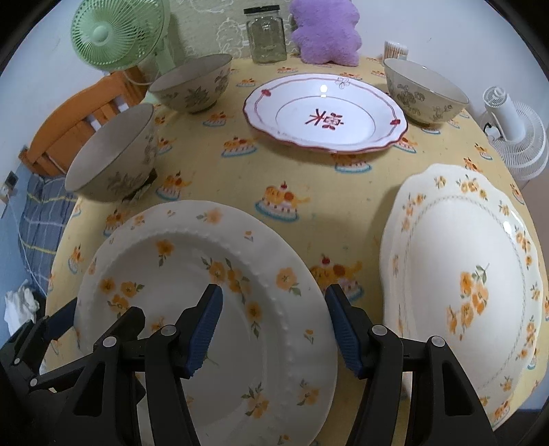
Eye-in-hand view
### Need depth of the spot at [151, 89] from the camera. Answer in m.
The spot at [151, 89] is at a depth of 0.208m.

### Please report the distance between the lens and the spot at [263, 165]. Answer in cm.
The spot at [263, 165] sits 19.4cm from the camera.

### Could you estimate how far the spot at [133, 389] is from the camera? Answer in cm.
The z-distance from the camera to the spot at [133, 389] is 5.4cm.

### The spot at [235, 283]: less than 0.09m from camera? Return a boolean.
false

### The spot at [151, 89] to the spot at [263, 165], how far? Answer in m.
The actual distance between the spot at [151, 89] and the spot at [263, 165] is close to 0.213m.

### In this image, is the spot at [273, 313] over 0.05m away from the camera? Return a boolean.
true

